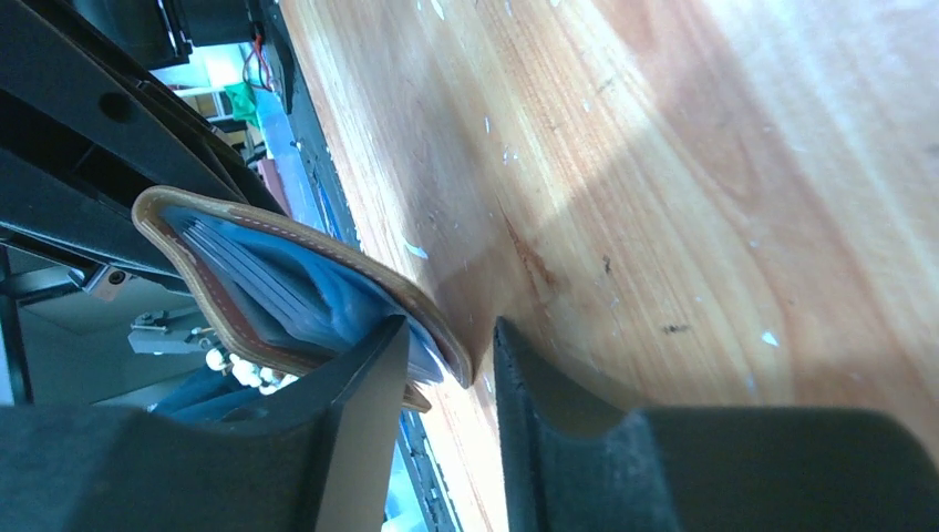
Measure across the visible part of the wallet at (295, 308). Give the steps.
Real size ≈ 4.0 cm
Edges: (271, 367), (327, 235)
Apparent size = sqrt((327 - 271)^2 + (367 - 235)^2) = 143 px
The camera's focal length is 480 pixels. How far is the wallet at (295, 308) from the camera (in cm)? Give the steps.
Depth = focal length * real size / apparent size = 480 * 4.0 / 143 = 13.4 cm
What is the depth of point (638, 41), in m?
0.074
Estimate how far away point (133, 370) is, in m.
3.426
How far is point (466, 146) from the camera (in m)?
0.139
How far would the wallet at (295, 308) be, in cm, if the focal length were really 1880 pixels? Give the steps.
Depth = focal length * real size / apparent size = 1880 * 4.0 / 143 = 52.6 cm
